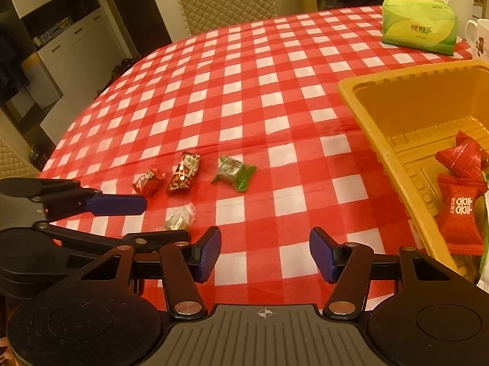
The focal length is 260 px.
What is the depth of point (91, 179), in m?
0.315
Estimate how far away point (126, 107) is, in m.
0.432
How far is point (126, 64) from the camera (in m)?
2.570
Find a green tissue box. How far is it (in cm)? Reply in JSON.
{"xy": [419, 21], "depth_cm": 32.1}
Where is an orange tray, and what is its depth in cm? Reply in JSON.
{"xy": [378, 141], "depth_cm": 17.1}
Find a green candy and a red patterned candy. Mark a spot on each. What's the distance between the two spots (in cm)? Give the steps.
Green candy: pixel (234, 171), depth ~ 25.1 cm
Red patterned candy: pixel (184, 171), depth ~ 26.4 cm
Offset across the image ~ 5.4 cm
Depth offset = 26.4 - 25.1 = 1.3 cm
Distance = sqrt(offset across the image**2 + depth offset**2) = sqrt(5.4**2 + 1.3**2) = 5.6 cm
